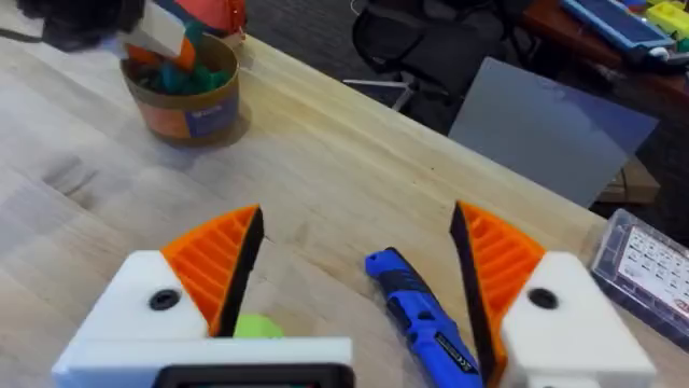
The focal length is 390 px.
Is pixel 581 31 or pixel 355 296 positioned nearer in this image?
pixel 355 296

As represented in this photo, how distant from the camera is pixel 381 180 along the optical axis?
560mm

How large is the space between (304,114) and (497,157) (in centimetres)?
111.9

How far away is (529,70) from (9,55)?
139.0 centimetres

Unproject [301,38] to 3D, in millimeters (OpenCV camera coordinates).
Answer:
(-268, -849, 2228)

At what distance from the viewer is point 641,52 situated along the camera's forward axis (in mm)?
1074

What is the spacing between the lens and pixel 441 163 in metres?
0.602

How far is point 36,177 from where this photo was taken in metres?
0.466

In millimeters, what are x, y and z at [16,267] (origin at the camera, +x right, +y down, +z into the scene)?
(-340, 81, 402)

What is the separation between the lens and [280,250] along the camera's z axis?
467 mm

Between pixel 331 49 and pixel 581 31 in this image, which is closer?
pixel 581 31

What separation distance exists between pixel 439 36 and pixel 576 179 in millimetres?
761

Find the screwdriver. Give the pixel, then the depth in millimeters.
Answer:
(423, 316), 414 millimeters

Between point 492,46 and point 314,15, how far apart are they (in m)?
1.220

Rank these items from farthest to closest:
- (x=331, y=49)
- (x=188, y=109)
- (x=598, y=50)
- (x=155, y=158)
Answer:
(x=331, y=49)
(x=598, y=50)
(x=155, y=158)
(x=188, y=109)

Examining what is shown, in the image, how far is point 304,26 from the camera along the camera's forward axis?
2.300m

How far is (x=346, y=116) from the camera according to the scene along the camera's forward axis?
0.628 meters

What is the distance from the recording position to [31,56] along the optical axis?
0.583 metres
